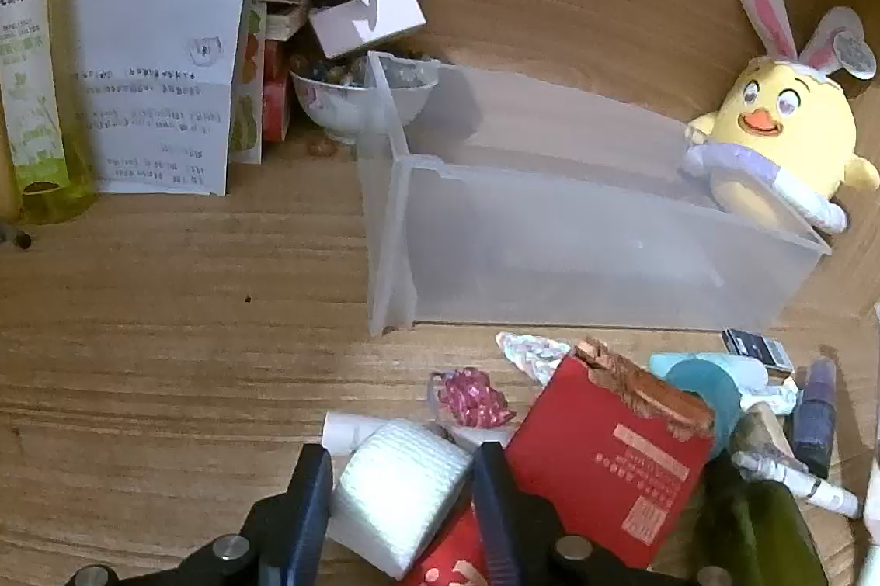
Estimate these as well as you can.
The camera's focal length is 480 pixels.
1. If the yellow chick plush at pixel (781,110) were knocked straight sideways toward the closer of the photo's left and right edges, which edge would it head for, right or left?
right
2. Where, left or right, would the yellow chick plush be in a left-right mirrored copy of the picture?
left
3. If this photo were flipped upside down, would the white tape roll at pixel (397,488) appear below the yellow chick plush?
no
